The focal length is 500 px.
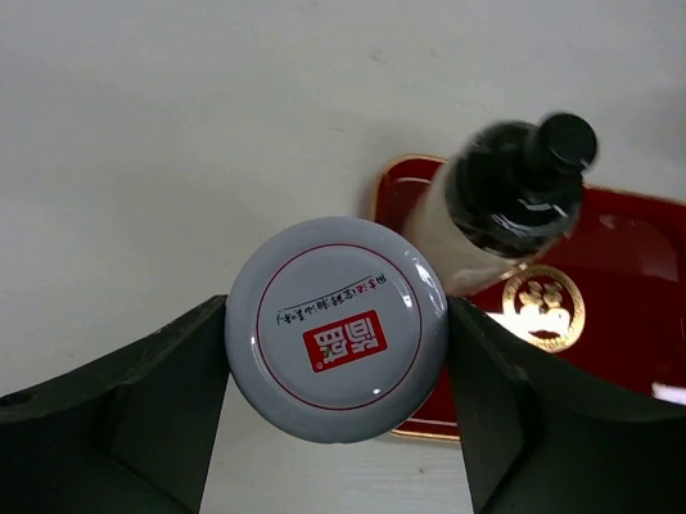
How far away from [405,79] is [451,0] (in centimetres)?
8.4

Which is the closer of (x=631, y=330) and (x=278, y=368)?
(x=278, y=368)

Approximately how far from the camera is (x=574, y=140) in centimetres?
18.0

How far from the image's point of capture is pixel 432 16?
1.211 feet

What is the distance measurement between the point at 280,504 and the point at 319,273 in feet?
0.60

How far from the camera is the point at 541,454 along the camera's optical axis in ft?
0.23

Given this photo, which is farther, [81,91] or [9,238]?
[81,91]

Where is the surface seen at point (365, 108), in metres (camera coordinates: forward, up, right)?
(0.340, 0.101, 0.016)

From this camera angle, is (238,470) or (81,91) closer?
(238,470)

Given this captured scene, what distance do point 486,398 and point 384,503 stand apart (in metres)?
0.21

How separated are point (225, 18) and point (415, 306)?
29.2 centimetres

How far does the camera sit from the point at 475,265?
9.49 inches

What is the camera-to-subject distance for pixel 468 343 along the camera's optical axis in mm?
115

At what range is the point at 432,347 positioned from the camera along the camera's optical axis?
13.2 centimetres

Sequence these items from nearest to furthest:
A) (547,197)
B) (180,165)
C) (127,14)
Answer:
(547,197) → (180,165) → (127,14)

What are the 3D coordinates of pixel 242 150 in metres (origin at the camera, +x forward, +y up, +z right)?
(0.319, 0.067, -0.064)

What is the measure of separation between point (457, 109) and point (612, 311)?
0.17 meters

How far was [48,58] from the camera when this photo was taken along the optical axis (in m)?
0.32

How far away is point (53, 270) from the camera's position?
28.5cm

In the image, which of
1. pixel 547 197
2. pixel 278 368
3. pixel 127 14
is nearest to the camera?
pixel 278 368

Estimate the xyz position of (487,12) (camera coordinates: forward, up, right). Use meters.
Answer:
(0.378, 0.188, 0.111)

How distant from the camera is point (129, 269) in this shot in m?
0.29

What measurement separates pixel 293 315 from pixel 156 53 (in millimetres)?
269
